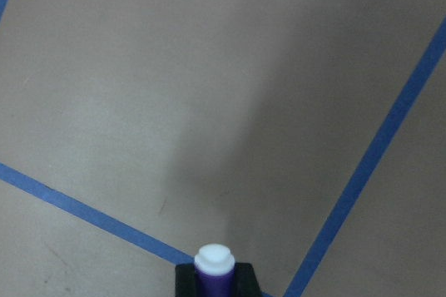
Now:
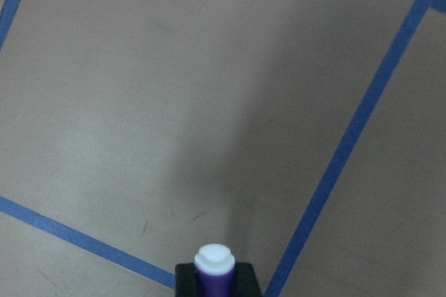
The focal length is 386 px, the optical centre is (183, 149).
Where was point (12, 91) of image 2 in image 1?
[20, 50]
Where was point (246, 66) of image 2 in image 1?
[284, 27]
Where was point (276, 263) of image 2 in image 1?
[306, 249]
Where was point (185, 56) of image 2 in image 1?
[214, 14]
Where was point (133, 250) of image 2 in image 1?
[150, 230]
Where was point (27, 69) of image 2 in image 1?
[35, 25]
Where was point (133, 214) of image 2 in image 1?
[151, 190]
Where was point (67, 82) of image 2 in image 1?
[81, 41]
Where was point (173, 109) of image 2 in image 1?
[199, 75]
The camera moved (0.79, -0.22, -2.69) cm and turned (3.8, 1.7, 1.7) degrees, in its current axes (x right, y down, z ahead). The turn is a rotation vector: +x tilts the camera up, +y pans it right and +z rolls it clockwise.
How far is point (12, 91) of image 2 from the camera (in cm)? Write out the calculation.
In image 1: (20, 50)
Lens distortion: small
With the camera's turn undone = (20, 50) rotated by (-3.8, -1.7, -1.7) degrees = (6, 81)
Disparity in y = 81 - 91 = -10 px
Pixels from centre = 81 - 149 = -68 px
Depth = (focal length * move down - pixels from centre * move ahead) / disparity = (386 * (-0.22) - (-68) * (-2.69)) / (-10) = (-84.92 - 182.92) / (-10) = -267.84 / (-10) = 26.8 cm
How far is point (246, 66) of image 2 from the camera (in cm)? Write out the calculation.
In image 1: (284, 27)
Lens distortion: small
With the camera's turn undone = (284, 27) rotated by (-3.8, -1.7, -1.7) degrees = (267, 53)
Disparity in x = 267 - 246 = 21 px
Pixels from centre = 267 - 183 = 84 px
Depth = (focal length * move right - pixels from centre * move ahead) / disparity = (386 * 0.79 - 84 * (-2.69)) / 21 = (304.94 - (-225.96)) / 21 = 530.9 / 21 = 25.3 cm
